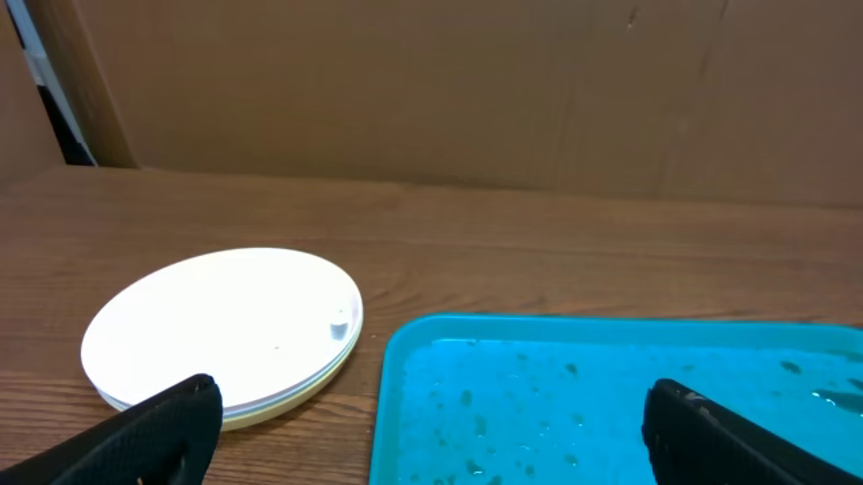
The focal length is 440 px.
[request] For alignment with the tray @ (608, 403), would you move the gripper left or right?
[reply] right
[request] Forward distance along the approach axis, fingertips to the tray @ (608, 403), in cm? No need to be exact.
[reply] 15 centimetres
[request] Where does the tray @ (608, 403) lie vertically with respect to the gripper's line of approach, according to the wrist camera, in cm? No need to be exact.
[reply] 16 centimetres down
